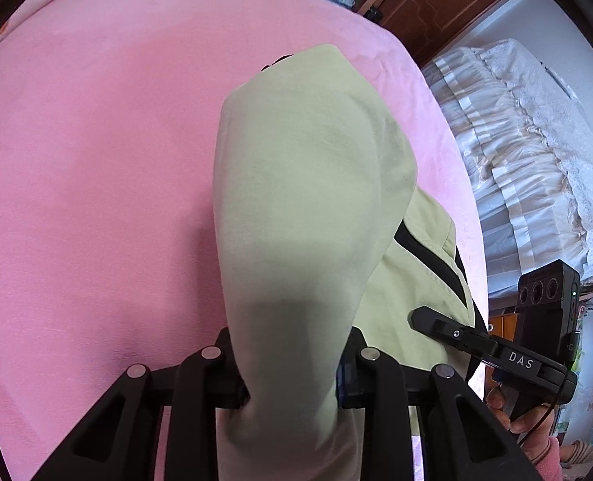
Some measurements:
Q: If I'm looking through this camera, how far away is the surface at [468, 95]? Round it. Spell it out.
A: ninety-nine centimetres
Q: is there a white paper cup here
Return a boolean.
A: false
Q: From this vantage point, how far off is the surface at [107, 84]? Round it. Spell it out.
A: twenty-one centimetres
